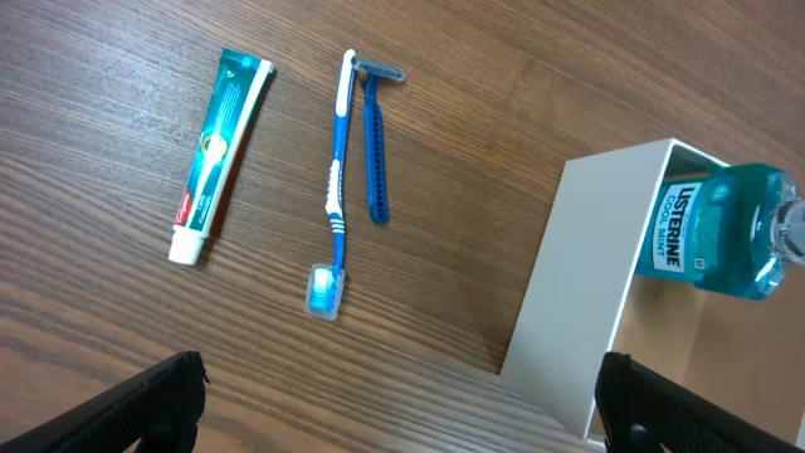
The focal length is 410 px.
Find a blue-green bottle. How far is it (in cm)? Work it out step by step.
Pixel: (725, 234)
Endpoints: (714, 290), (745, 164)
Size in the image = √((745 − 714)² + (290 − 164)²) = 130 px
Real size ≈ 7.4 cm
Distance = focal length × real size ÷ size in the image = 410 × 7.4 ÷ 130 = 23.3 cm
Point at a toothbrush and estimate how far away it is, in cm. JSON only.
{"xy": [328, 276], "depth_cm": 28.1}
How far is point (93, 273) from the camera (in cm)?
25.9
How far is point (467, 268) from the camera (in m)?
0.318
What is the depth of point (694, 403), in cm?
6.8
